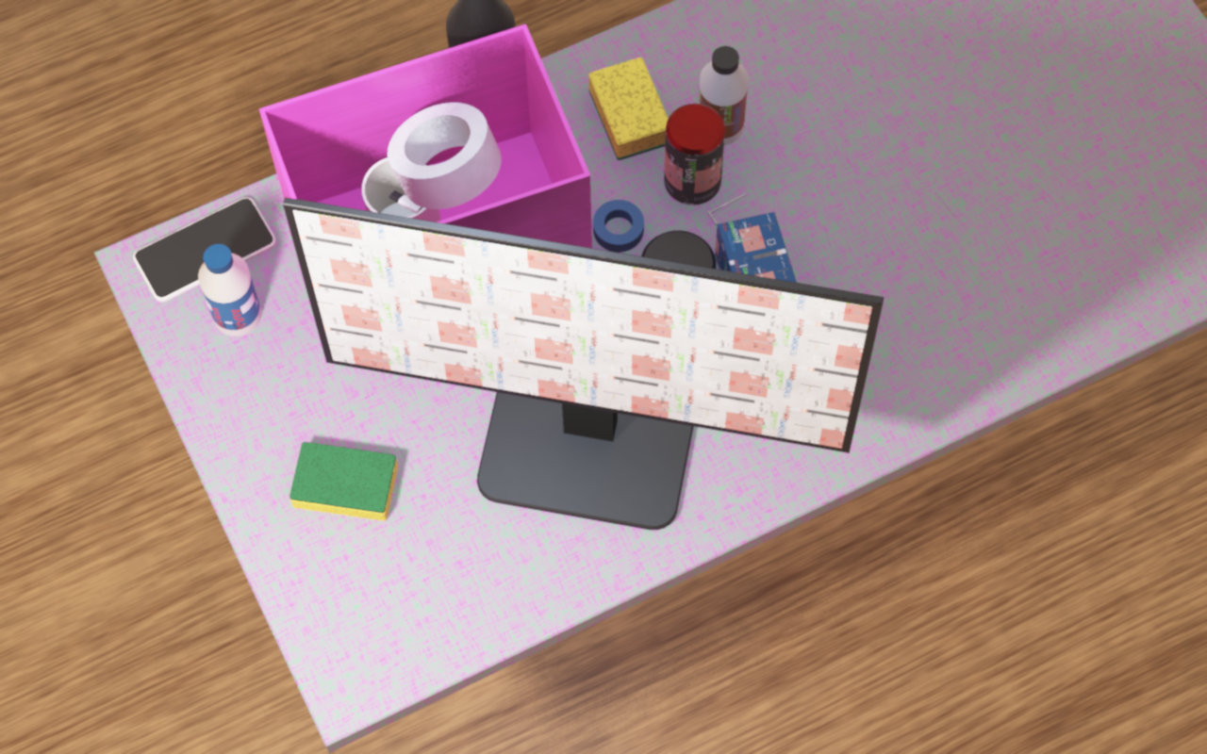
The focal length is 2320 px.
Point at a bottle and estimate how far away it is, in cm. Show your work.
Position in the image: (725, 90)
Opposite edges: (699, 95), (746, 95)
Apparent size = 746 - 699 = 47 px
True size ≈ 5.3 cm
Depth = focal length × true size / apparent size = 2320 × 5.3 / 47 = 261.6 cm
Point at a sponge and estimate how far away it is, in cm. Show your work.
Position in the image: (343, 481)
Opposite edges: (294, 474), (392, 488)
Apparent size = √((392 - 294)² + (488 - 474)²) = 99 px
True size ≈ 10.7 cm
Depth = focal length × true size / apparent size = 2320 × 10.7 / 99 = 250.7 cm
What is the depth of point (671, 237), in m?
2.601
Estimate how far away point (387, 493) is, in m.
2.480
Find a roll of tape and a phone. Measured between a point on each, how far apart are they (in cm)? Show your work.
Roll of tape: pixel (438, 138), depth ≈ 254.7 cm
Phone: pixel (188, 244), depth ≈ 263.2 cm
Gap across the image ≈ 31.1 cm
Depth gap = 263.2 - 254.7 = 8.5 cm
Straight-line distance = √(gap across the image² + depth gap²) = √(31.1² + 8.5²) = 32.2 cm
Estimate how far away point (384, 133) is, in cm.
258.3
